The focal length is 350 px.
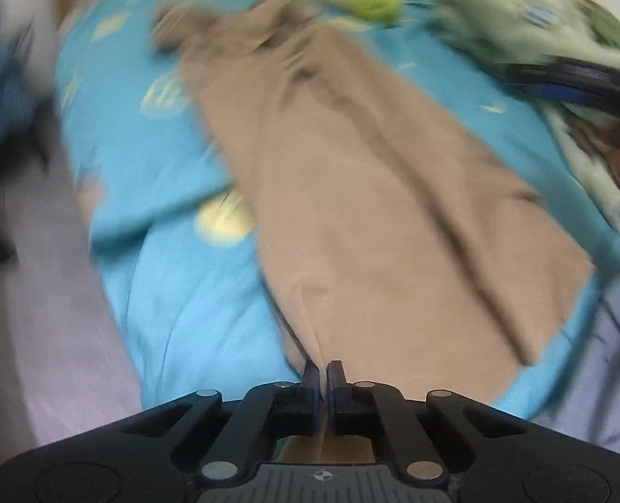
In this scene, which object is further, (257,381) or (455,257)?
(455,257)

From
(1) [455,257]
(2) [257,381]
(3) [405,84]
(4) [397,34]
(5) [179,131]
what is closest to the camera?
(2) [257,381]

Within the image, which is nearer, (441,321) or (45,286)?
(441,321)

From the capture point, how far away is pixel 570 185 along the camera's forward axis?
36.8 centimetres

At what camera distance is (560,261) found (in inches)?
10.04

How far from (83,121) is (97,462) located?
42.8 cm

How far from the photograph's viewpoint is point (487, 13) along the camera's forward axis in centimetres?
44.1

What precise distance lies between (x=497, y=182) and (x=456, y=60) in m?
0.405

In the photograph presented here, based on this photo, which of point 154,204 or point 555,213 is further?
point 555,213

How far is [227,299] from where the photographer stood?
0.219 metres

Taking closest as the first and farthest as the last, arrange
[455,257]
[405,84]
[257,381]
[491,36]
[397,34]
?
[257,381] < [455,257] < [405,84] < [491,36] < [397,34]

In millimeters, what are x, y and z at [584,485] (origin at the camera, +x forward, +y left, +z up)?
(38, -51, -42)

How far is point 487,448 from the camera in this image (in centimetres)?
5.9

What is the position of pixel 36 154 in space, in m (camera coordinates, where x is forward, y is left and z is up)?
(0.770, 0.808, 0.308)

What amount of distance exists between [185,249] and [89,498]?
0.208m

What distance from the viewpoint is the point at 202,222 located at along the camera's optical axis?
0.247m

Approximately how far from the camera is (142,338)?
0.216 metres

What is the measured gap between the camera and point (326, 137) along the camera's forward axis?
0.308 metres

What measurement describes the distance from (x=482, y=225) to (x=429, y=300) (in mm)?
88

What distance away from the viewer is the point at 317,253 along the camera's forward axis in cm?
23.9

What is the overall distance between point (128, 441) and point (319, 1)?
754 mm

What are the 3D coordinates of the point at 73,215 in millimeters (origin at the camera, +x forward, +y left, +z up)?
(746, 606, 106)

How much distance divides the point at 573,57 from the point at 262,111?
18.27 inches
